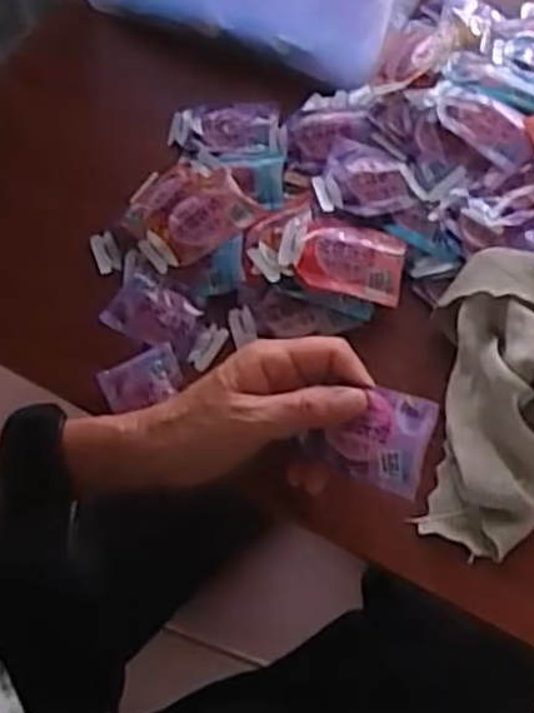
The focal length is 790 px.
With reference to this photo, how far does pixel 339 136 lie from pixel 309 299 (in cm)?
12.1

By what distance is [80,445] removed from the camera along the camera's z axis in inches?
17.47

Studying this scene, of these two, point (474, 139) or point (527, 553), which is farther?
point (474, 139)

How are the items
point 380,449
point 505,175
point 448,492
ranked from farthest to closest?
point 505,175 → point 448,492 → point 380,449

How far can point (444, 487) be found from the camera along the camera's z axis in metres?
0.45

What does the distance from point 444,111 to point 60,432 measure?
0.32 m

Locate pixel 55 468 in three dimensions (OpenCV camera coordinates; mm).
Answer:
(-118, 61, 451)

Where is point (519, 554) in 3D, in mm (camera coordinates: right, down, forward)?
(135, 104, 433)

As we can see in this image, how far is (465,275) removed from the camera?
0.48 meters

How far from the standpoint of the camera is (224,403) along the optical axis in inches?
16.19

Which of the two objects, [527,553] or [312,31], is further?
[312,31]

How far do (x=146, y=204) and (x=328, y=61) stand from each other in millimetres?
169

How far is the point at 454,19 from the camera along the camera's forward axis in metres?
0.56

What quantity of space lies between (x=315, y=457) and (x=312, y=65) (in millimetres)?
296

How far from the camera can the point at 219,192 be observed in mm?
523

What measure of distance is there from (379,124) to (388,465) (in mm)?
242

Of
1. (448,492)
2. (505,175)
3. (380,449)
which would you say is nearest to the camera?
(380,449)

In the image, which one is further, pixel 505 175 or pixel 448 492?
pixel 505 175

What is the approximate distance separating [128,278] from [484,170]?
9.58 inches

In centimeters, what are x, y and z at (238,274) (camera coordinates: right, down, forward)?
(-1.8, -5.3, 50.3)

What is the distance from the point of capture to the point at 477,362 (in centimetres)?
45.8

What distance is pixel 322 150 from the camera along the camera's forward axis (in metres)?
0.52

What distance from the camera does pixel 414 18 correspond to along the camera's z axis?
0.59m
